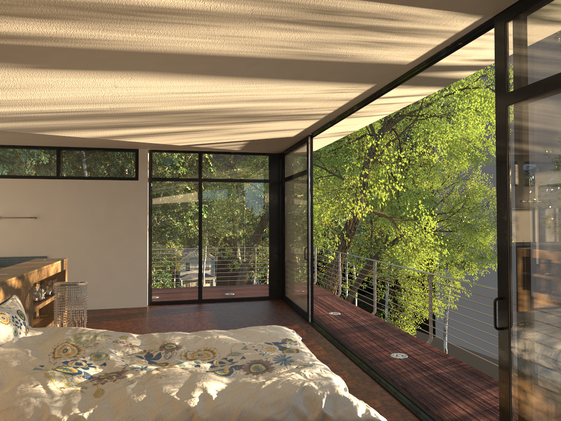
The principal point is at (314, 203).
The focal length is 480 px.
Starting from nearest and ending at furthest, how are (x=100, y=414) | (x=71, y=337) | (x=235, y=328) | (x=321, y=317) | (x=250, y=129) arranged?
(x=100, y=414), (x=71, y=337), (x=250, y=129), (x=235, y=328), (x=321, y=317)

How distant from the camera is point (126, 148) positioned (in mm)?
7375

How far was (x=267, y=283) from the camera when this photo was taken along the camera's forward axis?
8.19 m

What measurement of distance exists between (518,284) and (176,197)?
6.35m

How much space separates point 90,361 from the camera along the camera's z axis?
2.68m

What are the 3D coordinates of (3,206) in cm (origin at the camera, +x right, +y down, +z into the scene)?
(-456, 5, 710)

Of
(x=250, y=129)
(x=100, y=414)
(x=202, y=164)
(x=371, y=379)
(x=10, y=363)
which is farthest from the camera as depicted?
(x=202, y=164)

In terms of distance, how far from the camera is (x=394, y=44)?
2.81 metres

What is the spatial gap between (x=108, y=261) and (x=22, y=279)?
3817 mm

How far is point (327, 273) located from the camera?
11.5m

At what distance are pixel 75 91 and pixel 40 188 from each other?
17.2 ft

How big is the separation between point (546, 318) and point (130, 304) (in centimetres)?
668

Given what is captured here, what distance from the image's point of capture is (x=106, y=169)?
756 centimetres

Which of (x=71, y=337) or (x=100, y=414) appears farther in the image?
(x=71, y=337)

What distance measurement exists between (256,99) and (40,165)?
516 centimetres

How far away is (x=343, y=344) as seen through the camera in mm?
5283

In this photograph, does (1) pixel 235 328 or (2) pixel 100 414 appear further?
(1) pixel 235 328

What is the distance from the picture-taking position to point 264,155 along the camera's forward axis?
27.0 feet

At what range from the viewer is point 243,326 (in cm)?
620

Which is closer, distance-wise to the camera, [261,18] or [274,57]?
[261,18]

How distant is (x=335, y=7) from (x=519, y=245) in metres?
1.43

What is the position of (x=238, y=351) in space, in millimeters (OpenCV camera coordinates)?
(-469, 916, 2992)

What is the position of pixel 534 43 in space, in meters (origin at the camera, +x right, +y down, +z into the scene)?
(1.04, -0.75, 2.29)
